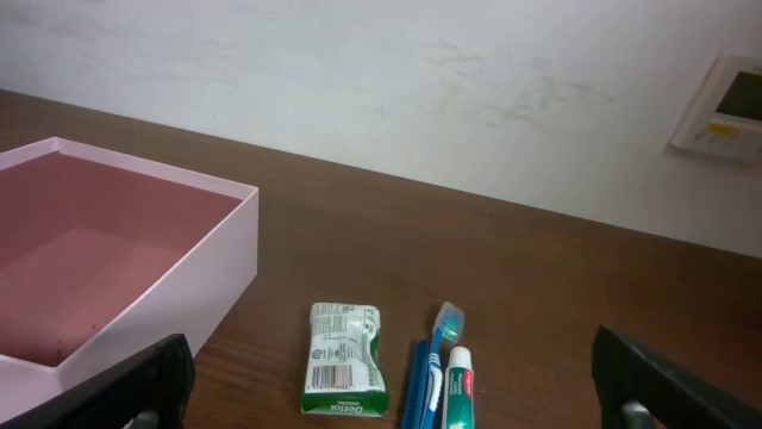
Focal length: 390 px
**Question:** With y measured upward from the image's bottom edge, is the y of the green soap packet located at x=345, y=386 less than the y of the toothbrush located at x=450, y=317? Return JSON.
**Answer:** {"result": "yes"}

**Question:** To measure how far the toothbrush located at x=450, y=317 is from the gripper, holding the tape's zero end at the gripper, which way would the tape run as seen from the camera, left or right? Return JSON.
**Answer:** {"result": "right"}

